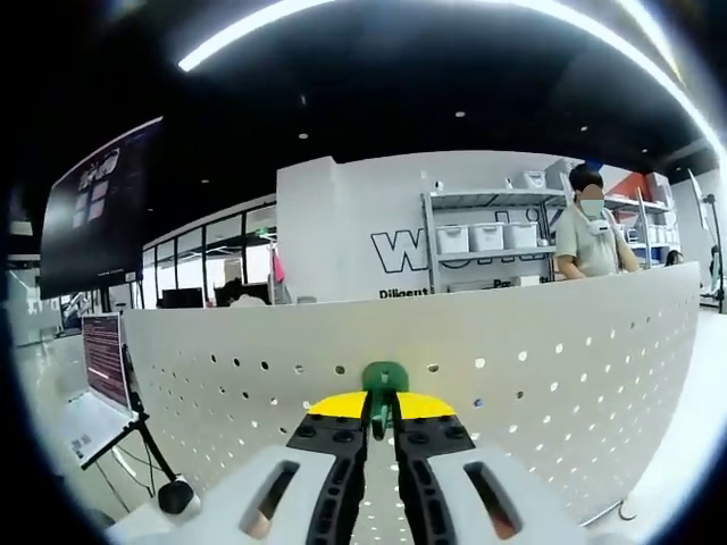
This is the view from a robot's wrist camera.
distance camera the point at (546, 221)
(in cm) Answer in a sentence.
The photo places the point at (546, 221) at a depth of 229.3 cm.
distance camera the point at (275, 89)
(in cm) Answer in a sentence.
The photo places the point at (275, 89) at a depth of 144.8 cm.
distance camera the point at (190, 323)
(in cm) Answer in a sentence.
The photo places the point at (190, 323) at a depth of 14.2 cm.
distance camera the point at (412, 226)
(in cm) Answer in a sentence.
The photo places the point at (412, 226) at a depth of 256.6 cm.
